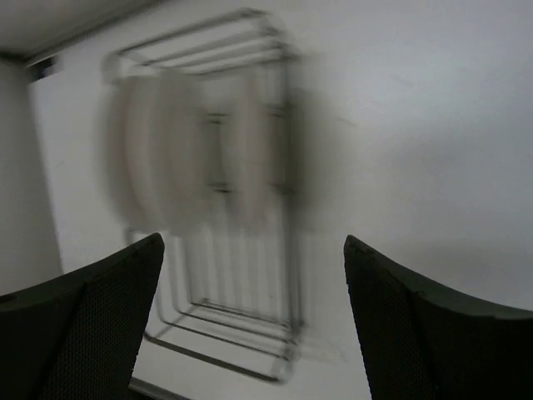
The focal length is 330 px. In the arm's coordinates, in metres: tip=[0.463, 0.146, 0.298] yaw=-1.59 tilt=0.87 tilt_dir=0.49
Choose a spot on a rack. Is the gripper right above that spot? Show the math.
Rack: at (248, 320)
Going straight down, the gripper lands at: (378, 188)
Gap right in the picture ≈ -0.192 m
Gap up in the picture ≈ -0.226 m
Picture right, in the arm's axes = (cos(yaw), sin(yaw)) = (cos(-1.59), sin(-1.59)) = (-0.019, -1.000)
Picture up, in the arm's axes = (-sin(yaw), cos(yaw)) = (1.000, -0.019)
Move = gap right × picture right + gap up × picture up = -0.192 × (-0.019, -1.000) + (-0.226) × (1.000, -0.019) = (-0.222, 0.196) m
New position = tip + move = (0.463, 0.146) + (-0.222, 0.196) = (0.241, 0.342) m
Distance to move = √((-0.222)² + 0.196²) = 0.296 m
Lined up (within 0.02 m)? 0.296 ≥ 0.02, so no
